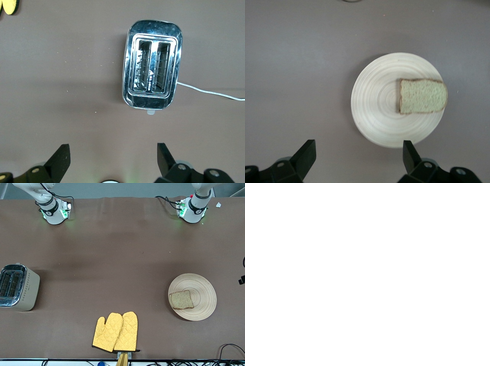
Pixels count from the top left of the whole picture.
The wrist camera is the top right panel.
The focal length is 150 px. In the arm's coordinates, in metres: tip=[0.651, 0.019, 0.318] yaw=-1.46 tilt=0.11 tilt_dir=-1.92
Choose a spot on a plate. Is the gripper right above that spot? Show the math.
Plate: at (375, 99)
Where the gripper would land: (355, 100)
Offset right in the image ≈ 0.062 m
Offset up in the image ≈ -0.001 m
Image right, in the arm's axes = (cos(yaw), sin(yaw)) = (cos(-1.46), sin(-1.46)) = (0.111, -0.994)
Image up, in the arm's axes = (-sin(yaw), cos(yaw)) = (0.994, 0.111)
Move = offset right × image right + offset up × image up = 0.062 × (0.111, -0.994) + (-0.001) × (0.994, 0.111) = (0.006, -0.062) m
Goal = tip + move = (0.651, 0.019) + (0.006, -0.062) = (0.657, -0.043) m
Distance to move = √(0.006² + (-0.062)²) = 0.062 m
Lined up (within 0.02 m)? 0.062 ≥ 0.02, so no
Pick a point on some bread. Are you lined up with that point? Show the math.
Bread: at (423, 96)
Where the gripper would land: (355, 100)
Offset right in the image ≈ 0.210 m
Offset up in the image ≈ 0.010 m
Image right, in the arm's axes = (cos(yaw), sin(yaw)) = (cos(-1.46), sin(-1.46)) = (0.111, -0.994)
Image up, in the arm's axes = (-sin(yaw), cos(yaw)) = (0.994, 0.111)
Move = offset right × image right + offset up × image up = 0.210 × (0.111, -0.994) + 0.010 × (0.994, 0.111) = (0.033, -0.208) m
Goal = tip + move = (0.651, 0.019) + (0.033, -0.208) = (0.684, -0.189) m
Distance to move = √(0.033² + (-0.208)²) = 0.211 m
Lined up (within 0.02 m)? 0.211 ≥ 0.02, so no
